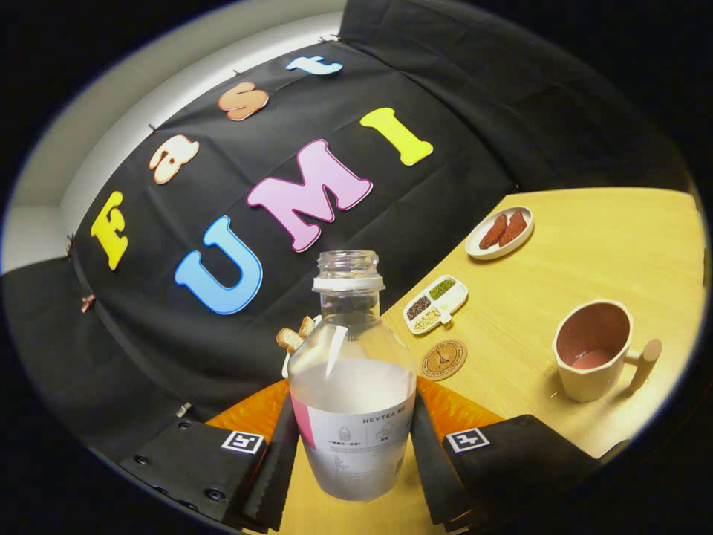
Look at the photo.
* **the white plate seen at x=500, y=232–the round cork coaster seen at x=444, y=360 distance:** 41.7 centimetres
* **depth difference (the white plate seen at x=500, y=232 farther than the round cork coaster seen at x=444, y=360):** 19.2 centimetres
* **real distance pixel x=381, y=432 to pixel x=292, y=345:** 42.7 centimetres
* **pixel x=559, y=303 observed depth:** 29.0 centimetres
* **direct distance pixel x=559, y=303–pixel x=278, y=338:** 54.9 centimetres
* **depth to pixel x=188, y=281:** 69.8 centimetres
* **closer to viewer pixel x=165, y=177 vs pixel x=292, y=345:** Pixel x=292, y=345
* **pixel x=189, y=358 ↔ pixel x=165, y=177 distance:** 81.3 centimetres
